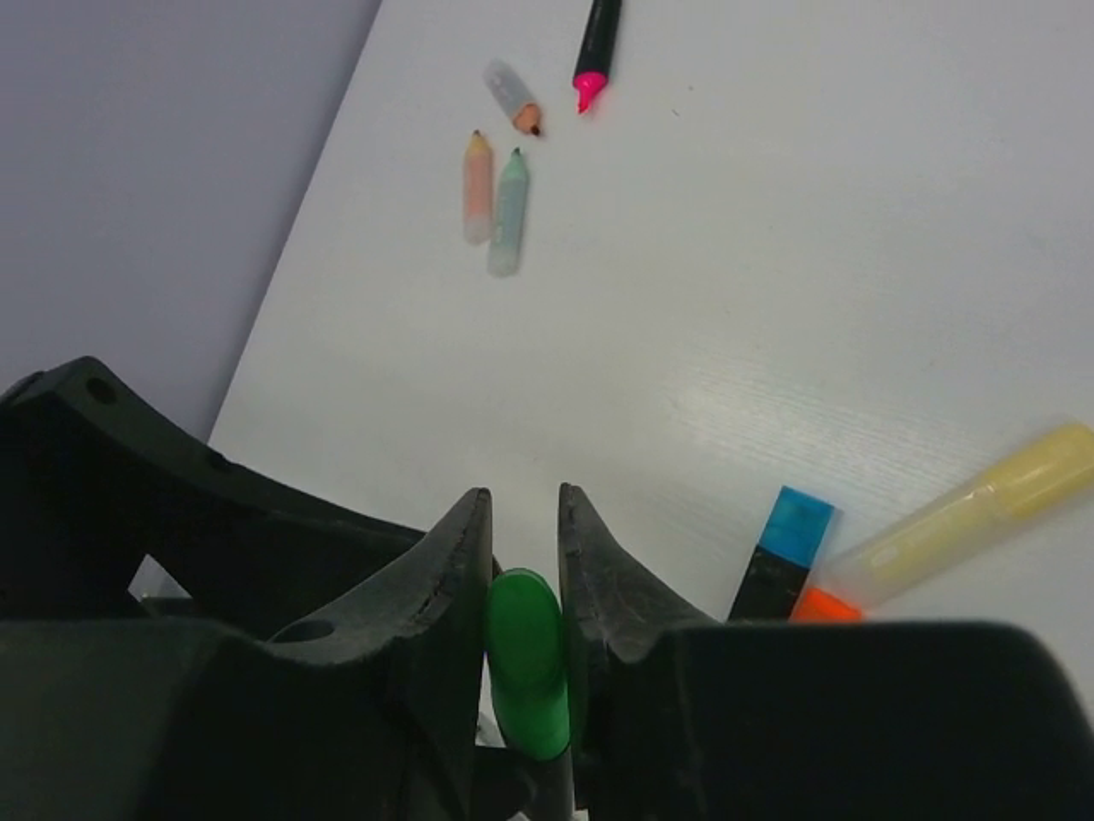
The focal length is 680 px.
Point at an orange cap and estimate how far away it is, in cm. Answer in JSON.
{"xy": [817, 606], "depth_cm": 30.6}
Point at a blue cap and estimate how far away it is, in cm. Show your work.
Position in the image: (799, 517)
Opposite edges: (783, 557), (809, 497)
Size in the image = √((809 − 783)² + (557 − 497)²) = 65 px
Physical size ≈ 3.1 cm
Distance = focal length × physical size ÷ size in the image = 680 × 3.1 ÷ 65 = 32.4 cm
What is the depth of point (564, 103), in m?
0.502
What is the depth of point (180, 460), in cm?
16.4
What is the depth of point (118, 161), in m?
0.613
